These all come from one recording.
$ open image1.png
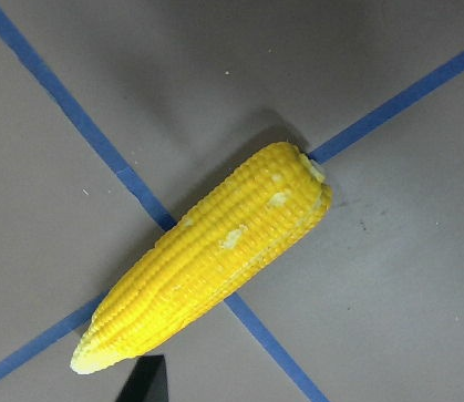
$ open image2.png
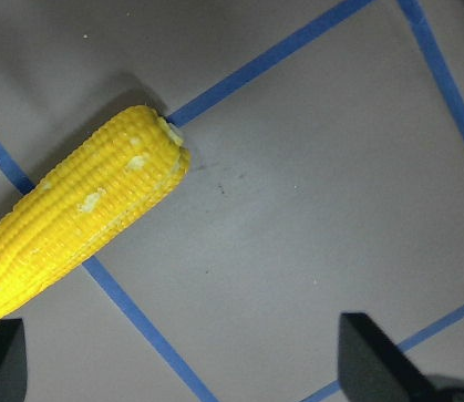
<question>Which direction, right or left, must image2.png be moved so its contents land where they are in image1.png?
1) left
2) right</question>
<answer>2</answer>
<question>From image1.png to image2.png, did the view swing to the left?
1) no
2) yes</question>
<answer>1</answer>
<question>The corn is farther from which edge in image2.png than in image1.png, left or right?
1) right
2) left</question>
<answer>1</answer>
